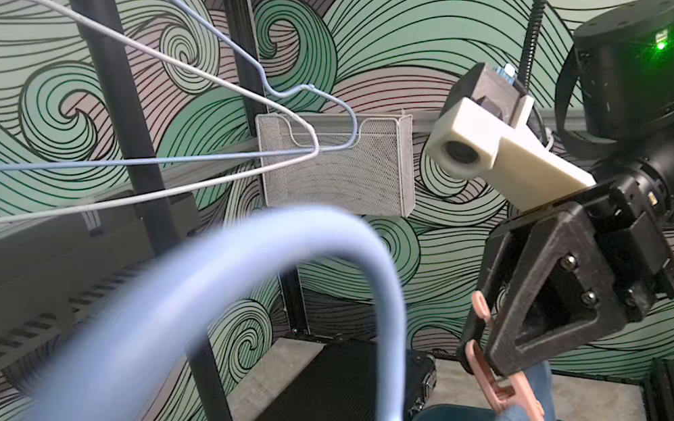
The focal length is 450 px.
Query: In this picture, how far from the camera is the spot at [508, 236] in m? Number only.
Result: 0.249
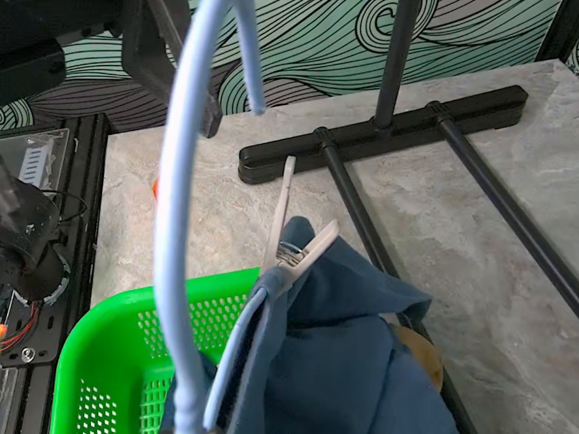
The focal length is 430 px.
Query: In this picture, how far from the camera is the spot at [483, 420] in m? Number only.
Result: 0.451
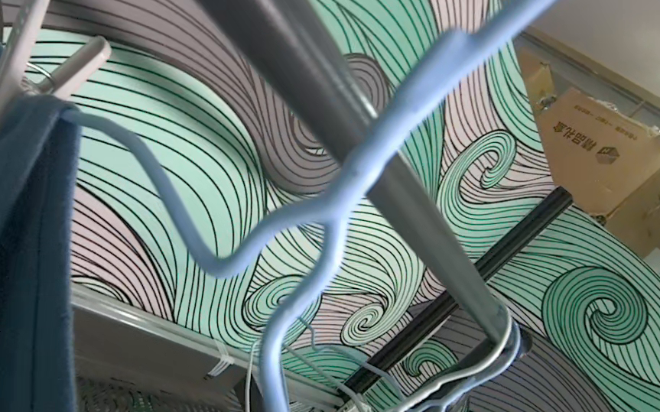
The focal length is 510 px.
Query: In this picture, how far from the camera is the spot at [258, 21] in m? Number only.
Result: 0.103
